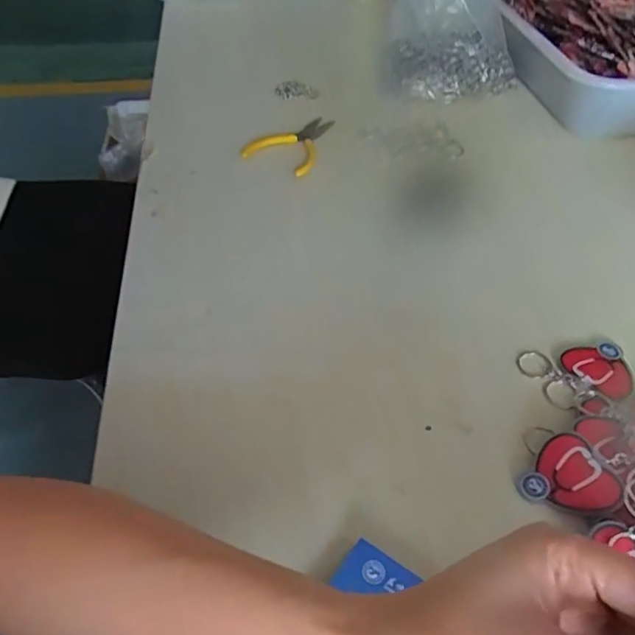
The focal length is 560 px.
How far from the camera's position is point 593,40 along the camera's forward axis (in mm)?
617

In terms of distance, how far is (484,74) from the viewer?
65.7 cm

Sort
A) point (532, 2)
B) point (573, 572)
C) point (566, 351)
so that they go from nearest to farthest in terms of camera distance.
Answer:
point (573, 572)
point (566, 351)
point (532, 2)

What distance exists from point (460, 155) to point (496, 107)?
11.6 cm

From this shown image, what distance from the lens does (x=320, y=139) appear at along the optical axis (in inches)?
24.03

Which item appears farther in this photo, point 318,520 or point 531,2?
point 531,2

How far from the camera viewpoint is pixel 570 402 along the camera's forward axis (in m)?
0.389

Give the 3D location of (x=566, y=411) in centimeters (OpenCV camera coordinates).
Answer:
(17.0, 6.4, 38.7)

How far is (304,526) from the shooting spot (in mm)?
325

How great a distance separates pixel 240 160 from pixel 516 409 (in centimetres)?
35.6

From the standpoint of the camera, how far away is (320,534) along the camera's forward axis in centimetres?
32.2

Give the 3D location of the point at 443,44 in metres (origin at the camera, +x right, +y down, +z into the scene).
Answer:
(0.151, -0.327, 0.677)

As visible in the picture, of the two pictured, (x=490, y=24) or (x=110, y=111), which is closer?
(x=490, y=24)

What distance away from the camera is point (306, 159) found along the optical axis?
578mm

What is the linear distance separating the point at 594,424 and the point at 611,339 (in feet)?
0.307

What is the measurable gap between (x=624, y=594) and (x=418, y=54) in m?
0.637

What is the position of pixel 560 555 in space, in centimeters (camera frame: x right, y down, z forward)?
(8.3, 8.1, 19.2)

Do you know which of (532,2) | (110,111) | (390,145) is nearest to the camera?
(390,145)

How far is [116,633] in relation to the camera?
0.252 m

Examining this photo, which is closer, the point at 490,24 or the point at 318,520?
the point at 318,520

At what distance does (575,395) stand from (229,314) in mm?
271

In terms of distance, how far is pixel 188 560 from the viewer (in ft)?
0.785

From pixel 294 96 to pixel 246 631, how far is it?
1.980 ft
